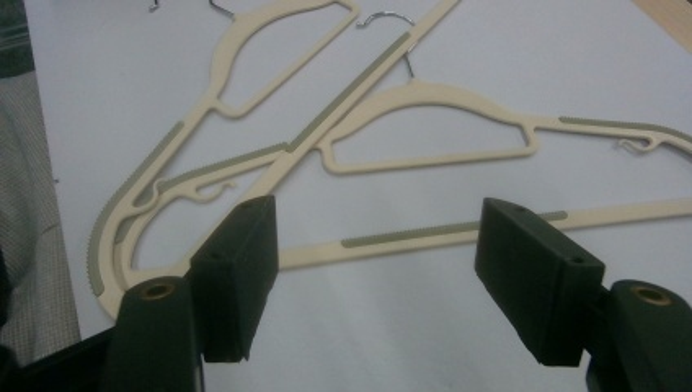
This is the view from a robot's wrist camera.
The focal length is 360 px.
the spot at column 142, row 36 distance from viewpoint = 28.2 cm
viewer distance to the spot at column 30, row 350 = 24.2 cm
camera range to the spot at column 451, row 41 = 29.9 cm
